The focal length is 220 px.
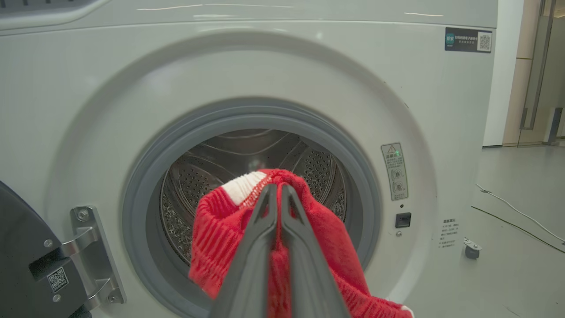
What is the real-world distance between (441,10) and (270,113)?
0.667 feet

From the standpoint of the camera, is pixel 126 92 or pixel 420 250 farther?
pixel 420 250

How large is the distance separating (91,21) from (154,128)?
10.7 centimetres

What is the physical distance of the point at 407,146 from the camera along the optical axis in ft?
0.831

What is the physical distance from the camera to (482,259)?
2.693 ft

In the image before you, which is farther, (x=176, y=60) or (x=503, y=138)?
(x=503, y=138)

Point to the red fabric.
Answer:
(216, 234)

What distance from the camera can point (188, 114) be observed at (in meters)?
0.224

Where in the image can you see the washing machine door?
(17, 239)

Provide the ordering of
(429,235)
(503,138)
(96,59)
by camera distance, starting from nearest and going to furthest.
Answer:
1. (96,59)
2. (429,235)
3. (503,138)

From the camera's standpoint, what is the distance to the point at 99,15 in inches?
7.21

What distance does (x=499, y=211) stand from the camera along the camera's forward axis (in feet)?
3.826

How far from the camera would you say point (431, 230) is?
275 mm

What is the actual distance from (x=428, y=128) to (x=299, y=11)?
184 millimetres

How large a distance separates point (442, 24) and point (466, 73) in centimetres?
5.9

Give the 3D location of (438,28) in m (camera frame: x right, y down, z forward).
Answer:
(0.162, -0.146, 0.211)

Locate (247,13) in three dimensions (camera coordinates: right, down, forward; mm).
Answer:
(-31, -146, 195)

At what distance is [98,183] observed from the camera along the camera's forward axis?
227mm

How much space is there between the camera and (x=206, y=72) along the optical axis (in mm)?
213
